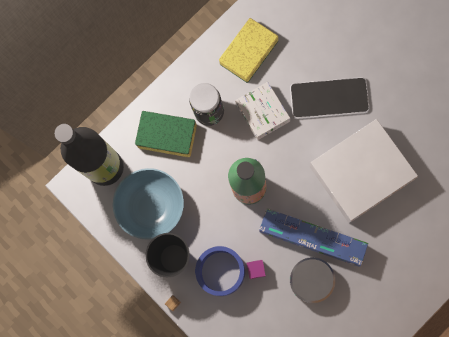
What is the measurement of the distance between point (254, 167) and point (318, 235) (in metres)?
0.203

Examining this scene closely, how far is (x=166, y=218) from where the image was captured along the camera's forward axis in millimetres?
1487

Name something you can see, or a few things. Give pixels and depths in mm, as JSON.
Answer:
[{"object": "bottle", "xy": [248, 180], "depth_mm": 1324}]

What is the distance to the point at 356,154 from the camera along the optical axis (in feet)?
4.731

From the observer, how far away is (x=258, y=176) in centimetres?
133.9

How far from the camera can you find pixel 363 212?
4.665 ft

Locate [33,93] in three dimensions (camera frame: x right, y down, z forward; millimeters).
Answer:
(-458, -181, 1813)

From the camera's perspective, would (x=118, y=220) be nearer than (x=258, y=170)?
No

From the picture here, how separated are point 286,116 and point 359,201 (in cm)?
21.9

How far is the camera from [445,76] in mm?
1508

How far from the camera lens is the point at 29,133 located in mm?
1964

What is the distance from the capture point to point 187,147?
1.479m

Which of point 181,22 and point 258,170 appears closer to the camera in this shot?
point 258,170

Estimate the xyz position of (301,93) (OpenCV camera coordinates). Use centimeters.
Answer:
(15.4, -14.9, 151.2)

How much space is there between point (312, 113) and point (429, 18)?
310 mm

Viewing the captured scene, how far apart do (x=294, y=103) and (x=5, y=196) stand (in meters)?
1.027

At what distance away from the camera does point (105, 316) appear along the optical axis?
81.89 inches
